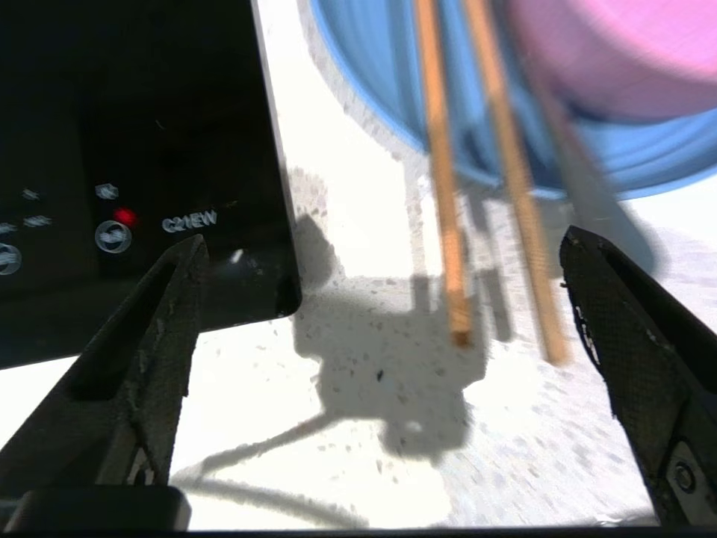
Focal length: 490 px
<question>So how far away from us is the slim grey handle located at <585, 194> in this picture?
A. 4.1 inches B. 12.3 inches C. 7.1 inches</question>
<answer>C</answer>
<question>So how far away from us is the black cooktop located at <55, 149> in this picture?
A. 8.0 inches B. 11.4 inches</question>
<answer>A</answer>
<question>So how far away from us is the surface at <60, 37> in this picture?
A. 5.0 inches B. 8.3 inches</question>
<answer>B</answer>
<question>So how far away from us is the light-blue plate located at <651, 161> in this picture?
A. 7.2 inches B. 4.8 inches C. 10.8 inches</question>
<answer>A</answer>
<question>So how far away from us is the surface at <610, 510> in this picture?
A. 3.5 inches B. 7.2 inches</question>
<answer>B</answer>
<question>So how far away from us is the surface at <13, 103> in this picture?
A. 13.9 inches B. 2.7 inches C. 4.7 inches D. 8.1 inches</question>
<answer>D</answer>
